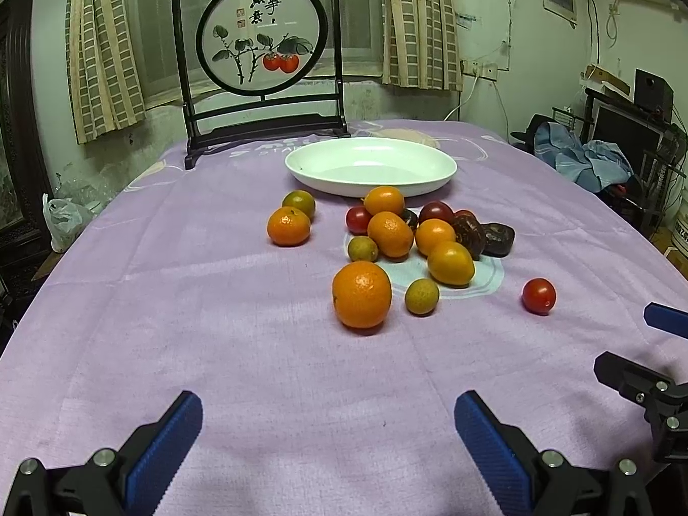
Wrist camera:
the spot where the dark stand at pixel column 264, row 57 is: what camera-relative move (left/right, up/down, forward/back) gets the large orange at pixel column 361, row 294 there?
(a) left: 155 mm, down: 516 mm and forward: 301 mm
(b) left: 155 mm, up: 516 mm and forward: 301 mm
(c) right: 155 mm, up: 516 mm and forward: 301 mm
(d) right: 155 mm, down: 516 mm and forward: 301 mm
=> b
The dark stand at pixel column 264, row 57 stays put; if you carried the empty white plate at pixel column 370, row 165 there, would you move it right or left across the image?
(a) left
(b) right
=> a
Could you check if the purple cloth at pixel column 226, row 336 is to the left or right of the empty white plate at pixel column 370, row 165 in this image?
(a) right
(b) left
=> b
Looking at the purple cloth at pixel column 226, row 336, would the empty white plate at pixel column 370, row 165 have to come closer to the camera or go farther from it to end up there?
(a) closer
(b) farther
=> a
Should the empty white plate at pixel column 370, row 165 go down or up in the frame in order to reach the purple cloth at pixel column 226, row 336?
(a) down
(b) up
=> a
